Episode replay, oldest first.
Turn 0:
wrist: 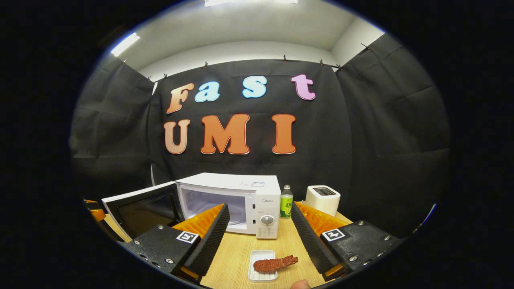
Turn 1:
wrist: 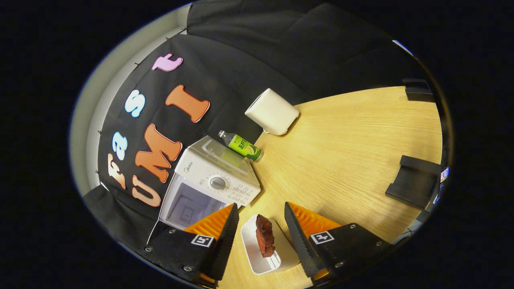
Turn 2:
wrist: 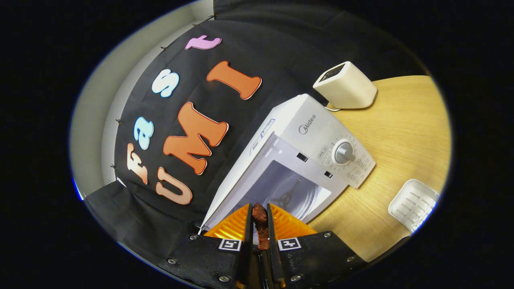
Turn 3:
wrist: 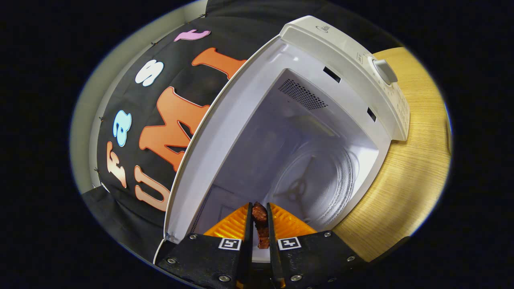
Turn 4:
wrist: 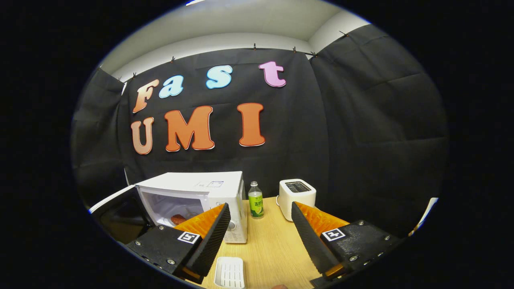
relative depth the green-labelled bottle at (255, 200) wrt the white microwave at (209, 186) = 5.1 inches
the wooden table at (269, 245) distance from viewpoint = 11.8 inches
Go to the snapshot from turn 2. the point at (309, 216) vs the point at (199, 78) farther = the point at (199, 78)
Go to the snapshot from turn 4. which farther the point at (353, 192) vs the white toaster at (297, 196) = the point at (353, 192)
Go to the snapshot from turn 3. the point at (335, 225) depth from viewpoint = 5.9 inches
